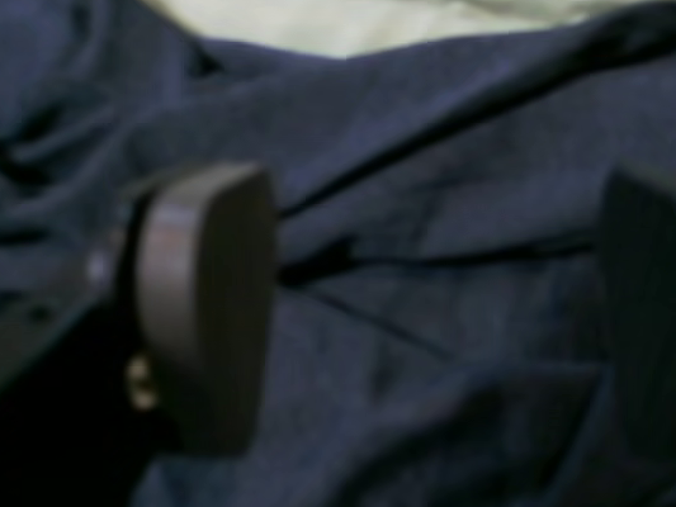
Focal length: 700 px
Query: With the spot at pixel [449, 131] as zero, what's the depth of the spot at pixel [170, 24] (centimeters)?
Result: 3.7 centimetres
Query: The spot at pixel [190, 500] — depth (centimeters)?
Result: 18.2 centimetres
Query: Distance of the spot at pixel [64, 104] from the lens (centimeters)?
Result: 22.2 centimetres
